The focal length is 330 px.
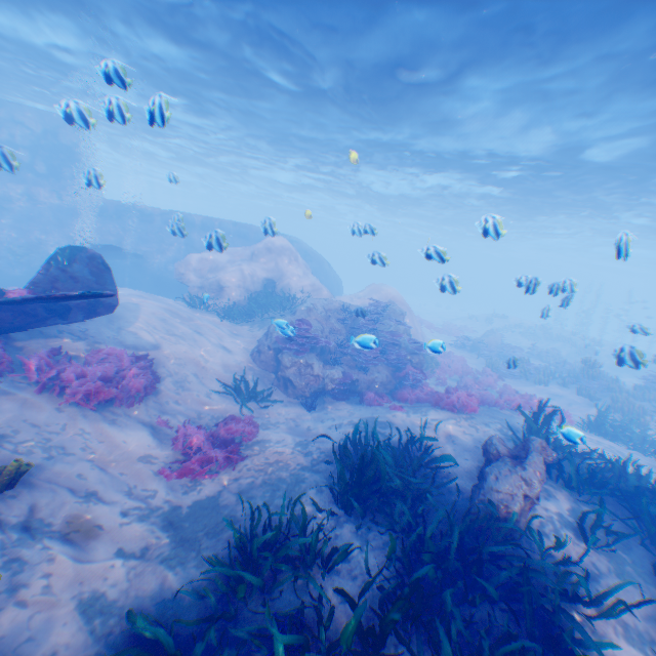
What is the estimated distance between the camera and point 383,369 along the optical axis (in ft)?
45.8

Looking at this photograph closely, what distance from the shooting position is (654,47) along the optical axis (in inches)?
377

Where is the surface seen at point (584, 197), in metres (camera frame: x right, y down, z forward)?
(18.93, -9.64, 24.19)

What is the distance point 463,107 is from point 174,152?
2895 cm

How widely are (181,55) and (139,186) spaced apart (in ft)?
207

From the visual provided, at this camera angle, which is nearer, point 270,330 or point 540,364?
point 270,330

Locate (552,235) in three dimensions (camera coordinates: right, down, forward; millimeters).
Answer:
(28102, -11586, 40969)

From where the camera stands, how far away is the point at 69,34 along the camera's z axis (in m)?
14.5

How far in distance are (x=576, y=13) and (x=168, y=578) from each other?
51.9 ft

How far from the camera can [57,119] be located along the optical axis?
21.1 m

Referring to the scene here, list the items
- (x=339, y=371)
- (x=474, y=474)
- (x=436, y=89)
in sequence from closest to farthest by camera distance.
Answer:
(x=474, y=474) → (x=339, y=371) → (x=436, y=89)

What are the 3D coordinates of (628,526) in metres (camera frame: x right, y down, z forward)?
(6.12, 4.03, 6.67)

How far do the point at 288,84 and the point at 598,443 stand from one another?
19760 millimetres

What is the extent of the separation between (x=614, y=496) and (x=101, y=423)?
11514 millimetres

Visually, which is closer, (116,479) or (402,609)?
(402,609)

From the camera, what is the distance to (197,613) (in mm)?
4473

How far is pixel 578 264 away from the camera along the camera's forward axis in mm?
68375

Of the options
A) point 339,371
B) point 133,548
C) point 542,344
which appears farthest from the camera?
point 542,344

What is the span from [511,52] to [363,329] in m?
11.1

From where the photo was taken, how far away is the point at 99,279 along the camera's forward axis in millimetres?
8781

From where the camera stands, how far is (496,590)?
514 centimetres

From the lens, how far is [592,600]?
4.88m

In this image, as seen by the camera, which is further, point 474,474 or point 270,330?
point 270,330
